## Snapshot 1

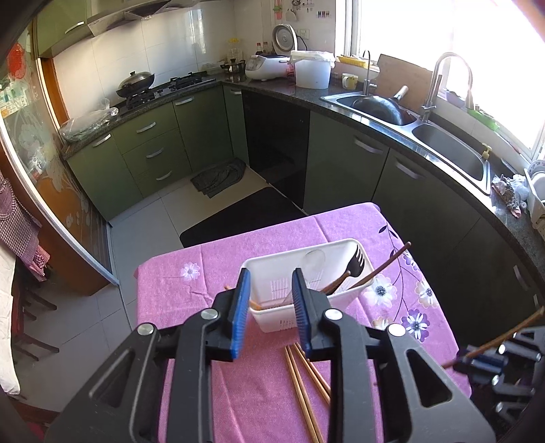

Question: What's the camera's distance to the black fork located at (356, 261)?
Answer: 24.0 cm

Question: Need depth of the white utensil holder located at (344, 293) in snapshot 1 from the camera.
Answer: 20.0 cm

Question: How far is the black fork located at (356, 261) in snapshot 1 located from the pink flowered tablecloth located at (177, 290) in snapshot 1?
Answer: 32.8 cm

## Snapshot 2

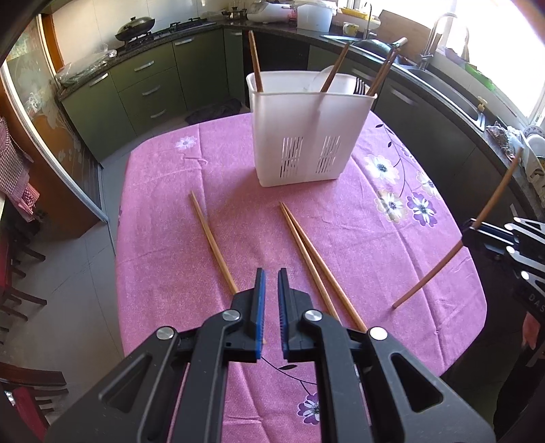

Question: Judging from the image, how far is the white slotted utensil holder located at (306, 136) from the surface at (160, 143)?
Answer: 31.1 cm

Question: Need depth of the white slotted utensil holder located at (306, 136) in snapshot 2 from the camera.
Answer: 23.1 cm

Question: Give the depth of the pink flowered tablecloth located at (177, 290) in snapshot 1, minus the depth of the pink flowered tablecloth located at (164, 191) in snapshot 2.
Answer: 6.1 cm

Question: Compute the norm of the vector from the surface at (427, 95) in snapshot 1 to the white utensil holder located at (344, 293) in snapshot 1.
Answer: 105.3 cm

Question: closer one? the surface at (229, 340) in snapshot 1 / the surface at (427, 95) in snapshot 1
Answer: The surface at (229, 340) in snapshot 1

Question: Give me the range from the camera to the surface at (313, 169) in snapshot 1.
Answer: 104.7 cm

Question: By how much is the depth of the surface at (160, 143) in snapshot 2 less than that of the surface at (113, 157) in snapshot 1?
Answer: 75.5 cm

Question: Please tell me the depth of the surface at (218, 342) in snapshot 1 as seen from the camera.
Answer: 6.8 cm

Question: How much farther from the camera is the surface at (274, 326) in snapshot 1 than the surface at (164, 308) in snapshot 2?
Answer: 5.2 cm

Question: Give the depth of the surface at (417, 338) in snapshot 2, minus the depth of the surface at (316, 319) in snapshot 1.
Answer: 12.5 cm

